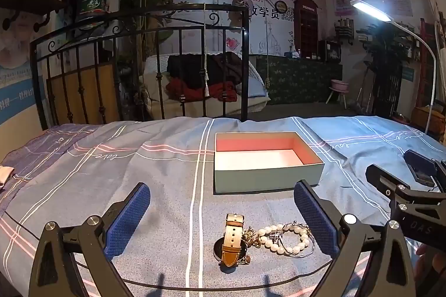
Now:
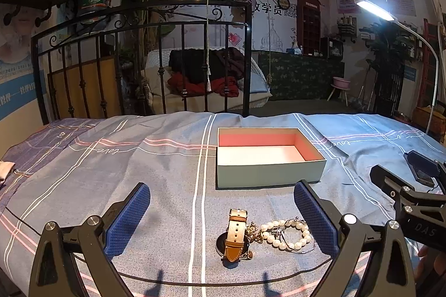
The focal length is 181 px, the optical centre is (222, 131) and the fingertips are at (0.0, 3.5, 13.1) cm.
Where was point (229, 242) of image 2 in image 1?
[226, 247]
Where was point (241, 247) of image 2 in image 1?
[238, 251]
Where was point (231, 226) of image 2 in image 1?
[228, 231]
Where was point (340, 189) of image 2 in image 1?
[339, 192]
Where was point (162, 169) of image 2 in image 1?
[160, 175]
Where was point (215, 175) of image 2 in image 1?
[213, 180]
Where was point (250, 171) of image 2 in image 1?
[248, 175]
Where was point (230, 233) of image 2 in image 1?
[226, 238]
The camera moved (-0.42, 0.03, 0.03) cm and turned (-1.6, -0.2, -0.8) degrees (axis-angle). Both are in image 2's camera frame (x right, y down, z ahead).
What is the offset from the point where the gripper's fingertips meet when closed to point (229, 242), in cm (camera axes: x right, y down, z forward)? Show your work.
Match in image 1: (226, 247)
Lens distortion: too large to triangulate
Depth by eye ~ 15.1 cm
Right of the camera ~ 0.7 cm
Down from the camera ~ 10.9 cm
From the fingertips = (right, down, depth) - fingertips = (0.7, 10.9, 15.1) - (0.0, 3.5, 13.1) = (0.7, 7.4, 2.0) cm
Between the fingers? no
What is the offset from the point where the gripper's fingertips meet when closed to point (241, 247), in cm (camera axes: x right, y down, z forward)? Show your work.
Match in image 1: (238, 251)
Lens distortion: too large to triangulate
Depth by eye ~ 14.9 cm
Right of the camera ~ 1.8 cm
Down from the camera ~ 11.3 cm
From the fingertips = (right, down, depth) - fingertips = (1.8, 11.3, 14.9) - (0.0, 3.5, 13.1) = (1.8, 7.8, 1.8) cm
Between the fingers? no
